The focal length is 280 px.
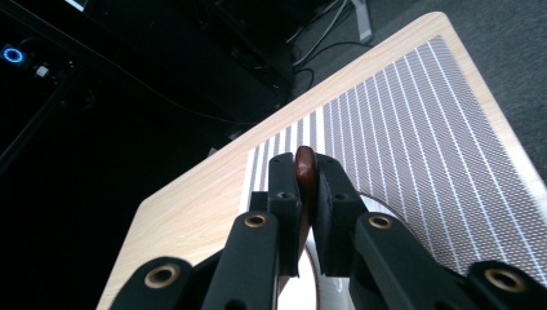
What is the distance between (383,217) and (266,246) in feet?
0.099

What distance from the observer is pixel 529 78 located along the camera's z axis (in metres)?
0.853

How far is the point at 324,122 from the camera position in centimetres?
36.0

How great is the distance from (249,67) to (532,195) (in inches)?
61.24

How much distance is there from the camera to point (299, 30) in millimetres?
2196

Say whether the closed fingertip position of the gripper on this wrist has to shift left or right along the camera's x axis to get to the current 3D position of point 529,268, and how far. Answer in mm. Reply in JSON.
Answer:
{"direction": "right", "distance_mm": 137}

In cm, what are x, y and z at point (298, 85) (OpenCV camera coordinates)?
(16.4, -44.0, 179.5)

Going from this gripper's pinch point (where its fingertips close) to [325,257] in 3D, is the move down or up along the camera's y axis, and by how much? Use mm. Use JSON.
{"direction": "down", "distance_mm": 22}

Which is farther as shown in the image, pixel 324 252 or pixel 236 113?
pixel 236 113

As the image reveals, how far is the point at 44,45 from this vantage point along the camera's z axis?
1166 millimetres

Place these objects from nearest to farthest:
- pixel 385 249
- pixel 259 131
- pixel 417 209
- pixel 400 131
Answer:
pixel 385 249 < pixel 417 209 < pixel 400 131 < pixel 259 131

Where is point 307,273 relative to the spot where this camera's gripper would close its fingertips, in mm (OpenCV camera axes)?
(14, 70, 68)

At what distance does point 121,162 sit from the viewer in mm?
1353

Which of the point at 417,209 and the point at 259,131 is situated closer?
the point at 417,209

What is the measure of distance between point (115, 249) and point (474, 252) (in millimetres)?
1384

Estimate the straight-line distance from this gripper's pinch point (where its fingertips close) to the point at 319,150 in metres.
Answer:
0.232

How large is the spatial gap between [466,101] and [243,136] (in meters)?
0.354

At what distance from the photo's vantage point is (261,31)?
1770 mm

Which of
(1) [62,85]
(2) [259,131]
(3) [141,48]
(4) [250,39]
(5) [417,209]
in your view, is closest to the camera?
(5) [417,209]

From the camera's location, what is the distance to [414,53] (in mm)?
303

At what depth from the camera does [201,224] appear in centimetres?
46.5

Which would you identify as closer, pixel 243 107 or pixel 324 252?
pixel 324 252

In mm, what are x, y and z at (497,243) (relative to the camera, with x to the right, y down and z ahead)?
(140, 55, 174)

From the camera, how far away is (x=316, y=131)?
14.27 inches

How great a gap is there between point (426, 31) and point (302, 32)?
200.6 cm

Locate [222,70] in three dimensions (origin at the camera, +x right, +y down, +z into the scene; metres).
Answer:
(-0.269, -0.450, 1.496)

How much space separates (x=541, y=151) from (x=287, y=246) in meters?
0.971
